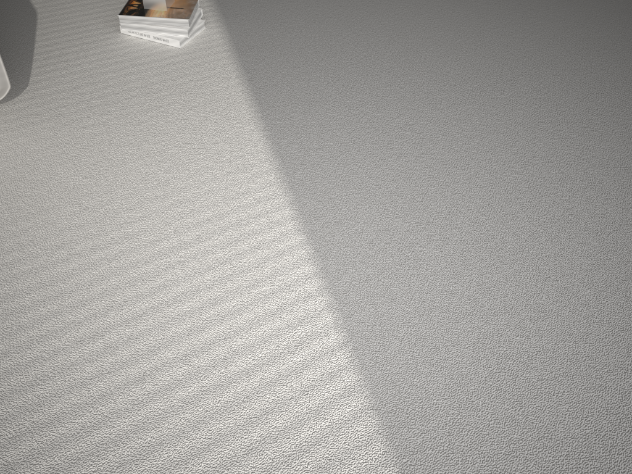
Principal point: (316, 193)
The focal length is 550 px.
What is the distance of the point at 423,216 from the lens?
1457 millimetres

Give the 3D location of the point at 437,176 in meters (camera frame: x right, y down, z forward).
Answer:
(0.35, -0.05, 1.58)

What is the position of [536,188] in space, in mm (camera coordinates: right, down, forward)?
(632, -14, 1564)

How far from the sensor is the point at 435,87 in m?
1.94

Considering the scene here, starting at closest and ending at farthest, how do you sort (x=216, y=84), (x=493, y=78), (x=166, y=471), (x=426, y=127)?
(x=166, y=471) → (x=426, y=127) → (x=216, y=84) → (x=493, y=78)

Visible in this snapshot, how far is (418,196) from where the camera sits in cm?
151

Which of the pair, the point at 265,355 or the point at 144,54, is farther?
the point at 144,54

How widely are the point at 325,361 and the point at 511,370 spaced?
1.27 ft

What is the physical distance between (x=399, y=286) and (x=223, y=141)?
71 cm

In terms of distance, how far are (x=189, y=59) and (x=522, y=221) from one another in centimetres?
128

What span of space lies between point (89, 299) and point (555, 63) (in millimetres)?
1839

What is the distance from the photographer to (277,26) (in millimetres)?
2223

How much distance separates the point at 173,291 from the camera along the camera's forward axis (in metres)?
1.24

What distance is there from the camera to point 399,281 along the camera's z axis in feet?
4.24

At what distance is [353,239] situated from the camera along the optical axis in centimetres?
138

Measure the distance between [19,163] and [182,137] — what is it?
0.45 metres

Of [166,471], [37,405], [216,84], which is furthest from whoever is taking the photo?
[216,84]

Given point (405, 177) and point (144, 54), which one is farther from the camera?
point (144, 54)

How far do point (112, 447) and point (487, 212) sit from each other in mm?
1052

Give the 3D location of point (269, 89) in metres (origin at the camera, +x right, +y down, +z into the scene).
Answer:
(-0.16, -0.36, 1.87)

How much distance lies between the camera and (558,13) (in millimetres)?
2448

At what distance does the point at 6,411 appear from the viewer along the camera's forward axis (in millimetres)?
1023

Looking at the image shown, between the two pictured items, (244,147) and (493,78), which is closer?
(244,147)
